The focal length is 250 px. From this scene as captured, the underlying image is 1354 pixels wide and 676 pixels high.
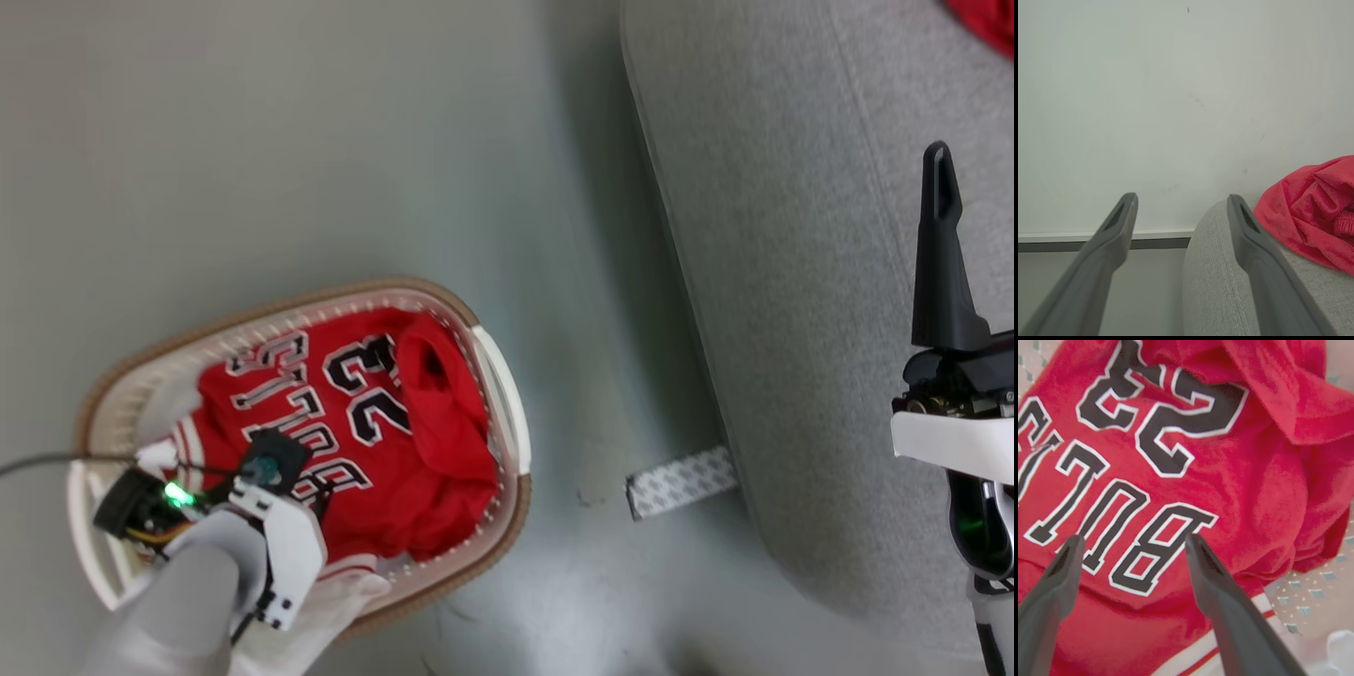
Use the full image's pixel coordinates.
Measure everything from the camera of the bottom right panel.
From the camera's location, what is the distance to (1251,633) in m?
0.07

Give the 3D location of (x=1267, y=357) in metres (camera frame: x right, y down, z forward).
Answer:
(0.037, -0.071, 0.130)

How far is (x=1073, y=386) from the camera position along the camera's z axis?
0.15 m

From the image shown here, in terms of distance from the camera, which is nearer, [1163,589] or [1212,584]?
[1212,584]

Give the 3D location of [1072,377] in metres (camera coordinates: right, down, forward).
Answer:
(-0.071, -0.084, 0.149)

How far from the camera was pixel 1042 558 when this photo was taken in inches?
4.72

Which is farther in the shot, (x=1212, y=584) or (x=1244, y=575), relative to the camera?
(x=1244, y=575)

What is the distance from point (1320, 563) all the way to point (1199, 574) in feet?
0.35

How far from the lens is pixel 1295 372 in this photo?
139 mm

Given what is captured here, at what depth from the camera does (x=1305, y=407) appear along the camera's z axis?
0.458 feet

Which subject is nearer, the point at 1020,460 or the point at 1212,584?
the point at 1212,584

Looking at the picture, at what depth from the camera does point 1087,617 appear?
123 mm

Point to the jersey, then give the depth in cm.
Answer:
(1160, 480), 14.6 cm

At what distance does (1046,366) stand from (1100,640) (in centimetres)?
16.6

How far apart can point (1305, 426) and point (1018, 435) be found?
161mm

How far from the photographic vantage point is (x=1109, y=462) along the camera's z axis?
0.14 m

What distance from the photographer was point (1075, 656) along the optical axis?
120mm
